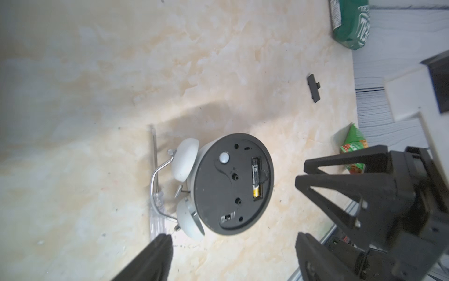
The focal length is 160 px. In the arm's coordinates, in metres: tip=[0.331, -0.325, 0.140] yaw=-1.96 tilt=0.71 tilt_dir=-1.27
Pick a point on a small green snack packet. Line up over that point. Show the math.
Small green snack packet: at (356, 142)
Where the gripper would land: (183, 194)
Gap right in the image ≈ 0.406 m
Gap up in the image ≈ 0.048 m
Image right, in the arm's axes = (cos(yaw), sin(yaw)) = (cos(-1.96), sin(-1.96)) = (-0.379, -0.925)
Image up, in the arm's axes = (-sin(yaw), cos(yaw)) = (0.925, -0.379)
Move = gap right × image right + gap up × image up = 0.406 × (-0.379, -0.925) + 0.048 × (0.925, -0.379) = (-0.109, -0.394) m
Target = tip + move = (0.331, -0.325) + (-0.109, -0.394) = (0.222, -0.719) m
Distance to move = √((-0.109)² + (-0.394)²) = 0.409 m
Lined up to begin with (within 0.02 m)? 0.409 ≥ 0.02, so no
